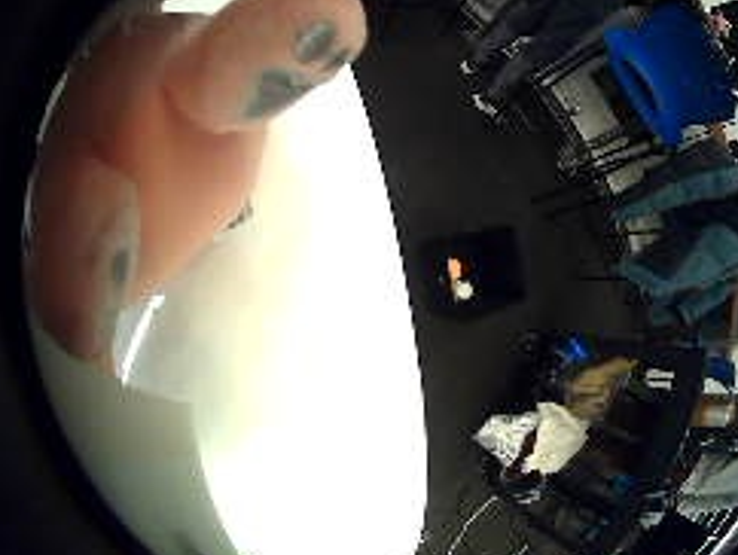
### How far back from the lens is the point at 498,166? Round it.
99 centimeters

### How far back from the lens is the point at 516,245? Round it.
69 centimeters

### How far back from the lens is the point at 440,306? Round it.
83 centimeters

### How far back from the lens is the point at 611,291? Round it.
112 centimeters

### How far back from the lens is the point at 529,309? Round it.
98 centimeters

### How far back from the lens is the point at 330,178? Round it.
11 centimeters

